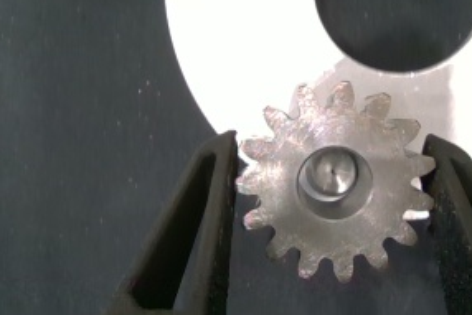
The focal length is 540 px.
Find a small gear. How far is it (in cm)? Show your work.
Location: (329, 177)
Endpoints: (331, 259), (338, 84)
Apparent size = sqrt((338 - 331)**2 + (259 - 84)**2) = 175 px
True size ~ 3.6 cm
Depth = focal length * true size / apparent size = 540 * 3.6 / 175 = 11.1 cm
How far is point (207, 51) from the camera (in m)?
0.16
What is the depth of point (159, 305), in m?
0.09
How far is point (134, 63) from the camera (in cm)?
16.5
